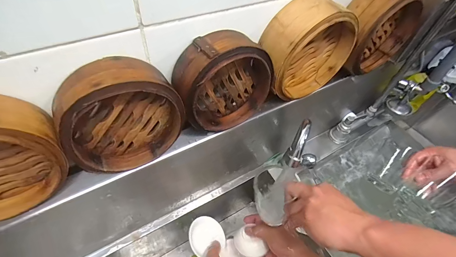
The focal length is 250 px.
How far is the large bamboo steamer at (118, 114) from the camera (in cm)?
32.6
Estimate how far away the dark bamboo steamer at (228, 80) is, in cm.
38.0
